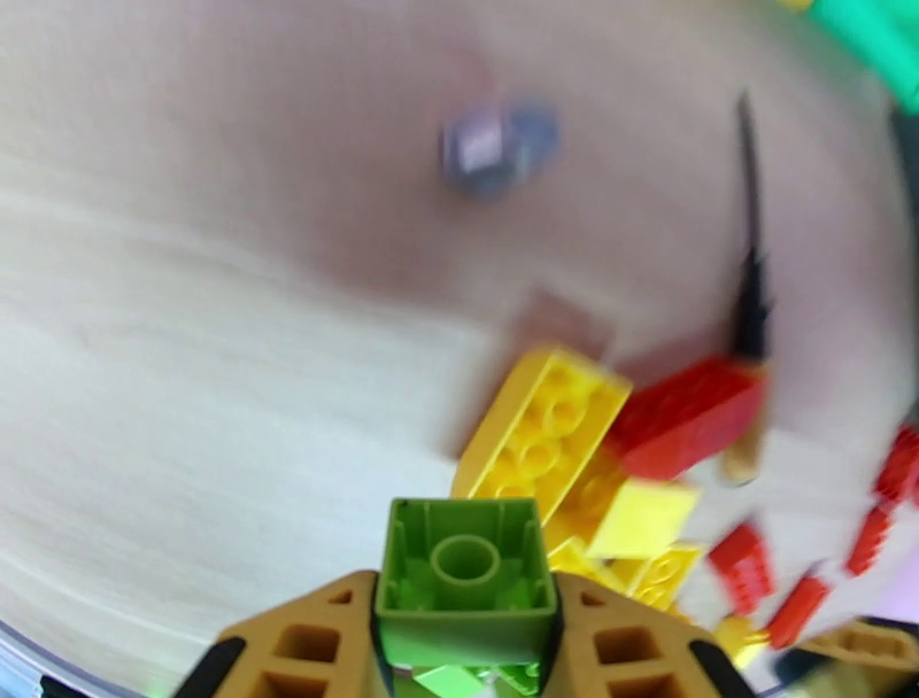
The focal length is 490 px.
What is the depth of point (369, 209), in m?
0.136
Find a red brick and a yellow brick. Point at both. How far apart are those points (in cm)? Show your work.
Red brick: at (687, 417), depth ≈ 15.0 cm
Yellow brick: at (541, 426), depth ≈ 14.6 cm
Offset across the image ≈ 5.2 cm
Depth offset = 15.0 − 14.6 = 0.4 cm
Straight-line distance = √(offset across the image² + depth offset²) = √(5.2² + 0.4²) = 5.2 cm
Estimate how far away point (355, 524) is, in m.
0.169
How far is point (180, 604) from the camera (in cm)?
16.6
